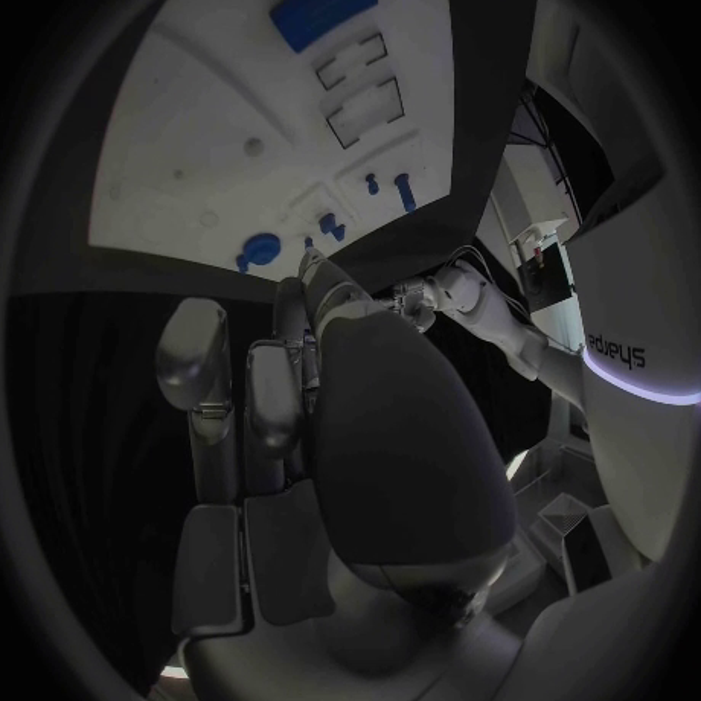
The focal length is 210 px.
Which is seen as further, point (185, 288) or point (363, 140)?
point (185, 288)

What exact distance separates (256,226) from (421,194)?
0.26 m

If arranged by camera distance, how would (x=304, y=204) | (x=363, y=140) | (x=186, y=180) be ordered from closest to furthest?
(x=186, y=180) → (x=363, y=140) → (x=304, y=204)

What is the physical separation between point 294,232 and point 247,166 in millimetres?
144

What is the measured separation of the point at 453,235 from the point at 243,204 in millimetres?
504

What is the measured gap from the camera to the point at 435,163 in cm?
23.3

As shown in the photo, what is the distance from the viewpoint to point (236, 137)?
122 millimetres

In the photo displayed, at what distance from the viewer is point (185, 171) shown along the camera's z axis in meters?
0.12

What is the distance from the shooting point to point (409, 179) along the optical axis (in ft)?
0.82

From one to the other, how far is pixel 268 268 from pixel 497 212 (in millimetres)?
1819

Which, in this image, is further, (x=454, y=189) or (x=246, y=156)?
(x=454, y=189)

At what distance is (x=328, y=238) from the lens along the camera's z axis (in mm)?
344

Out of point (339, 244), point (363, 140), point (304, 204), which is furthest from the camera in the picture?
point (339, 244)

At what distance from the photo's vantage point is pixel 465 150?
0.21 m

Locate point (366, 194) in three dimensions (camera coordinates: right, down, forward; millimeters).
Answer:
(23, -179, 263)

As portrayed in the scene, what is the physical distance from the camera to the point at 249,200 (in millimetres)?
197

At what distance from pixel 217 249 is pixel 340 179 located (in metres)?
0.19

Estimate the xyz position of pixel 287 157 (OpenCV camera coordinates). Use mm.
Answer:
(-63, -155, 167)

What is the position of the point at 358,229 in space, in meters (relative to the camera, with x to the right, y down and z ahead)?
(0.015, -0.175, 0.348)

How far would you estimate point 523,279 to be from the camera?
4.465 ft

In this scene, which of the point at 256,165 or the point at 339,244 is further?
the point at 339,244

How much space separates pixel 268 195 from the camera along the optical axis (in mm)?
205

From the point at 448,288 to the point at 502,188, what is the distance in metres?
1.54
